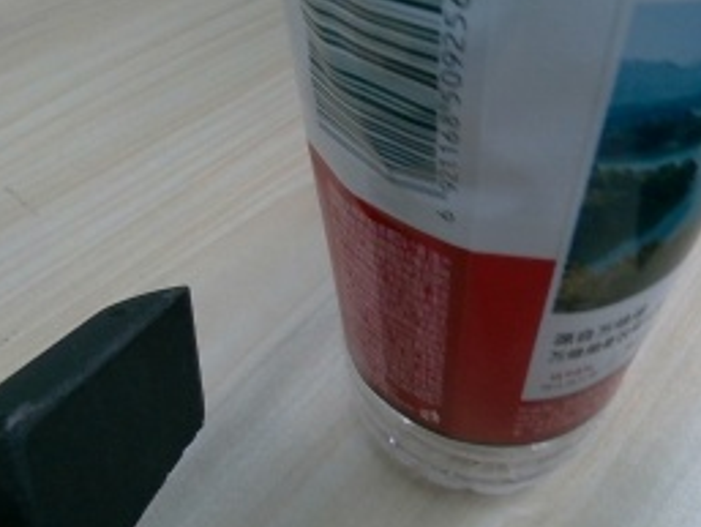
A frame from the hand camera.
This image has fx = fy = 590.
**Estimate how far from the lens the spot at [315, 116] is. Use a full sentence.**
The camera is separated from the spot at [315, 116] by 3.0 inches.

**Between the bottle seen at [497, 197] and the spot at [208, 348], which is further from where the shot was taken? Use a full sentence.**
Ranking the spot at [208, 348] and the bottle seen at [497, 197] by depth, the farther comes out as the spot at [208, 348].

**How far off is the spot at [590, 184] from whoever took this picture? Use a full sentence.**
Relative to the camera, the spot at [590, 184] sits at a depth of 2.3 inches.

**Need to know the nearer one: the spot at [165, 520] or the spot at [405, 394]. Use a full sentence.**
In the depth comparison of the spot at [165, 520] and the spot at [405, 394], the closer one is the spot at [405, 394].

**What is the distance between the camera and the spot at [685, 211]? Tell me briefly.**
The spot at [685, 211] sits 2.6 inches from the camera.

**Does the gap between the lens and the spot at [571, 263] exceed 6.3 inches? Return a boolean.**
False

